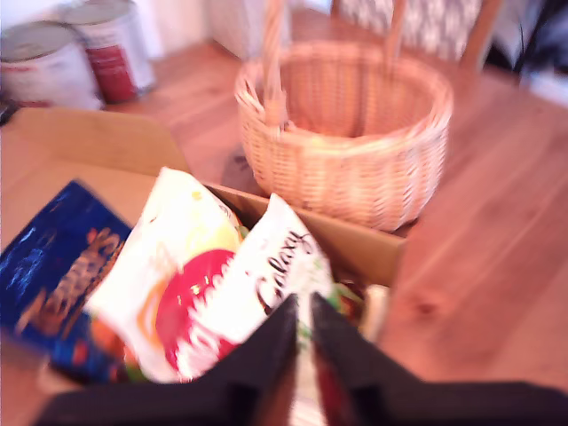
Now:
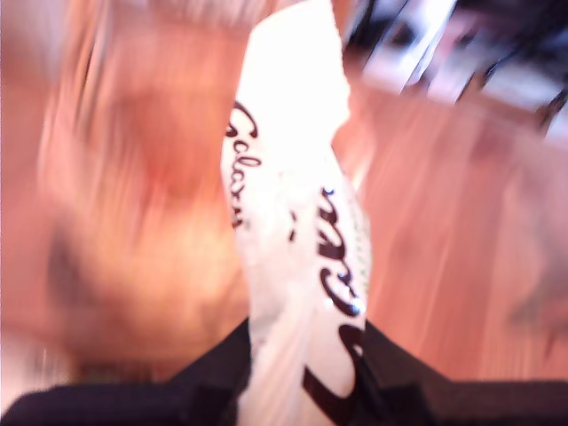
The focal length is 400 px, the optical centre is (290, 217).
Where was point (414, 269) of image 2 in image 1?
[494, 238]
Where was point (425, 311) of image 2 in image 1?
[493, 269]
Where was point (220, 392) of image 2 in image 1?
on the gripper
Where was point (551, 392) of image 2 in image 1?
on the gripper
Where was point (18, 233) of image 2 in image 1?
[209, 159]
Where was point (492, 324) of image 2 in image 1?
[556, 293]
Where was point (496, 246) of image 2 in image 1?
out of view
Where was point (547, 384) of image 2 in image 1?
on the gripper
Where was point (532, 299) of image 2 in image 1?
out of view
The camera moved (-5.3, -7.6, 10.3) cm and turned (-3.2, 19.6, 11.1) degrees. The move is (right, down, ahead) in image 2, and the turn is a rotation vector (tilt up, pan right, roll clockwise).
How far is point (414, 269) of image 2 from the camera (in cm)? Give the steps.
Same point in image 1: (494, 238)
Lens distortion: small
Without the rotation = (494, 238) rotated by (3.2, -19.6, -11.1) degrees = (341, 191)
Shift in y = 191 - 269 = -78 px
Pixels from centre = 191 - 217 = -26 px
Depth = (focal length * move down - pixels from centre * move ahead) / shift = (400 * (-7.6) - (-26) * 10.3) / (-78) = (-3040 - (-267.8)) / (-78) = -2772.2 / (-78) = 35.5 cm
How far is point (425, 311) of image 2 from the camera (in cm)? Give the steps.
Same point in image 1: (493, 269)
Lens distortion: small
Without the rotation = (493, 269) rotated by (3.2, -19.6, -11.1) degrees = (345, 219)
Shift in y = 219 - 311 = -92 px
Pixels from centre = 219 - 217 = 2 px
Depth = (focal length * move down - pixels from centre * move ahead) / shift = (400 * (-7.6) - 2 * 10.3) / (-92) = (-3040 - 20.6) / (-92) = -3060.6 / (-92) = 33.3 cm
